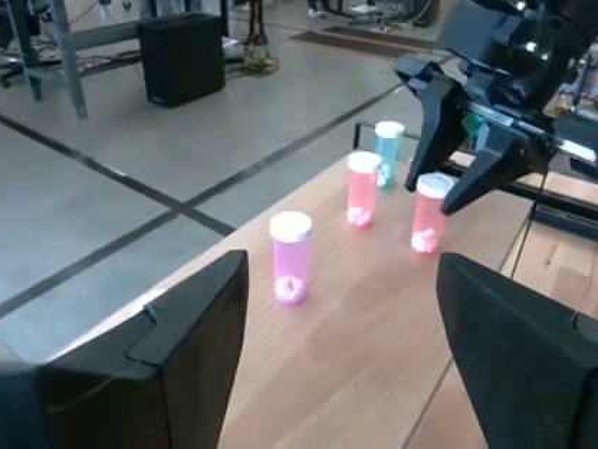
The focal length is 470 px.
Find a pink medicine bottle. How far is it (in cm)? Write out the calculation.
Pixel: (365, 161)
Edge pixels: (363, 228), (365, 153)
Size in the image = √((365 − 363)² + (228 − 153)²) = 75 px
Actual size ≈ 6.6 cm
Depth = focal length × actual size / size in the image = 470 × 6.6 / 75 = 41.4 cm
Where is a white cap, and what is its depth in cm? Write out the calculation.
Pixel: (292, 223)
Edge pixels: (269, 227), (311, 227)
Size in the image = 311 − 269 = 42 px
Actual size ≈ 2.6 cm
Depth = focal length × actual size / size in the image = 470 × 2.6 / 42 = 29.1 cm
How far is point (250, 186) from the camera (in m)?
2.448
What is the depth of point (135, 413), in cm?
4.9
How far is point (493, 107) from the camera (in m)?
0.343
